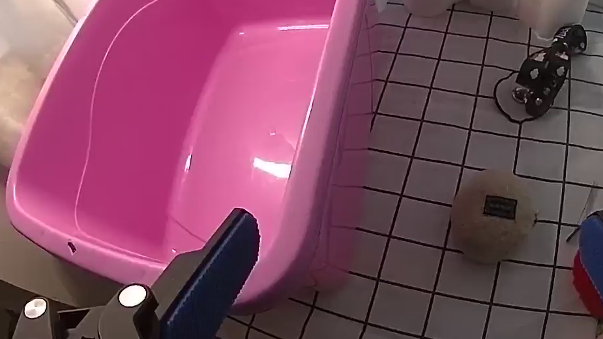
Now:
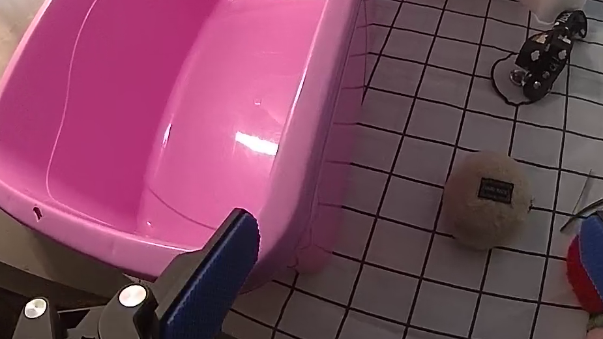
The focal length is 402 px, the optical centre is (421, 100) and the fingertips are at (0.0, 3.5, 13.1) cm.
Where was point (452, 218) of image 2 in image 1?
[461, 235]
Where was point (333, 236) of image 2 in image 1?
[349, 257]
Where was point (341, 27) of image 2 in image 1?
[343, 53]
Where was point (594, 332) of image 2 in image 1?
[601, 337]
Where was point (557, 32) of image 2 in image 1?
[554, 49]
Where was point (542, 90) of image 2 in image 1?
[543, 106]
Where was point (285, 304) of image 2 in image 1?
[306, 322]
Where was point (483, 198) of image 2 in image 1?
[488, 215]
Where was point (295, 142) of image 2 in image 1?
[306, 164]
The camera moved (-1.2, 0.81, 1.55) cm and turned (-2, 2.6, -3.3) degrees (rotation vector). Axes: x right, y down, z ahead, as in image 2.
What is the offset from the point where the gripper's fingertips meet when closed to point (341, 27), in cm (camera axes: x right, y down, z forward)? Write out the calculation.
In image 1: (343, 53)
Lens distortion: too large to triangulate
Depth by eye ≈ 17.3 cm
Right of the camera ≈ -3.5 cm
Down from the camera ≈ -3.3 cm
From the fingertips = (right, down, depth) - fingertips = (-3.5, -3.3, 17.3) - (0.0, 3.5, 13.1) = (-3.5, -6.8, 4.2) cm
Between the fingers? no
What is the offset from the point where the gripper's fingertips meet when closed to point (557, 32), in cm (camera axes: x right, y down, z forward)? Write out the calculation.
In image 1: (554, 49)
Lens distortion: small
Corrected for the turn = (554, 49) rotated by (2, -2.6, 3.3) degrees = (538, 43)
Disparity in x = 538 - 557 = -19 px
Pixels from centre = 538 - 421 = 117 px
Depth = (focal length * move right - pixels from centre * move ahead) / disparity = (402 * (-1.2) - 117 * 1.55) / (-19) = (-482.4 - 181.35) / (-19) = -663.75 / (-19) = 34.9 cm
Right of the camera ≈ 12.4 cm
Down from the camera ≈ -6.2 cm
From the fingertips = (right, down, depth) - fingertips = (12.4, -6.2, 34.9) - (0.0, 3.5, 13.1) = (12.4, -9.7, 21.8) cm
Between the fingers? no
